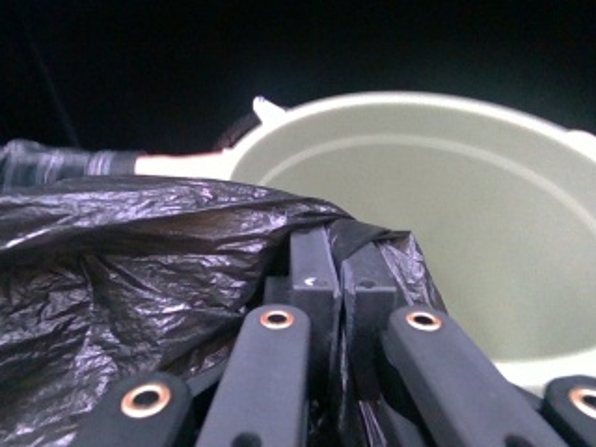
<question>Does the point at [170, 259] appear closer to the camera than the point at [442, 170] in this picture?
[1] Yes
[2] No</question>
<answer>[1]</answer>
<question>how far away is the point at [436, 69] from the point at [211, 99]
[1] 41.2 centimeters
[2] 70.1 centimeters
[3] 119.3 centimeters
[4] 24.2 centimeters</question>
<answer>[2]</answer>
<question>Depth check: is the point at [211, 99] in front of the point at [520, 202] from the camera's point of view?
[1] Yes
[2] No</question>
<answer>[2]</answer>
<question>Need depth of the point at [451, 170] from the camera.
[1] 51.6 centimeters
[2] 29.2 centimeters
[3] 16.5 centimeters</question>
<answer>[2]</answer>
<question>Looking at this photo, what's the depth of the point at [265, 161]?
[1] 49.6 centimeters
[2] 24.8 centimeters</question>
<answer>[2]</answer>
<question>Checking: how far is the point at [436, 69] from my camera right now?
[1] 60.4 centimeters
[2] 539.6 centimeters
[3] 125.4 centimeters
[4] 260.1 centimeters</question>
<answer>[3]</answer>
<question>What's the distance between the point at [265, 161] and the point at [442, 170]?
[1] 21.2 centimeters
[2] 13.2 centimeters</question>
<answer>[2]</answer>
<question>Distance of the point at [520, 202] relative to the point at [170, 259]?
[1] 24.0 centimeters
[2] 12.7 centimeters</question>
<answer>[1]</answer>
